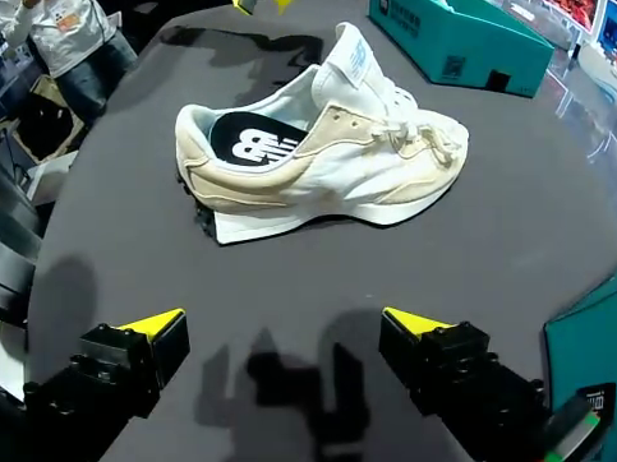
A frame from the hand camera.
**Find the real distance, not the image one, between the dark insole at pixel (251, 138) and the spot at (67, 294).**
roughly 27.7 cm

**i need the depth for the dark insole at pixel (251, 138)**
roughly 20.8 cm

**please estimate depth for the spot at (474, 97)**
roughly 36.4 cm

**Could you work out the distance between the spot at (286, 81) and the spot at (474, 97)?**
roughly 32.6 cm

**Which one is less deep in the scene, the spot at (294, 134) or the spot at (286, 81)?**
the spot at (294, 134)

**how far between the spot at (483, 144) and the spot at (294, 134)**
roughly 27.5 cm

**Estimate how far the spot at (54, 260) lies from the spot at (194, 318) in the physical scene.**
roughly 23.0 cm

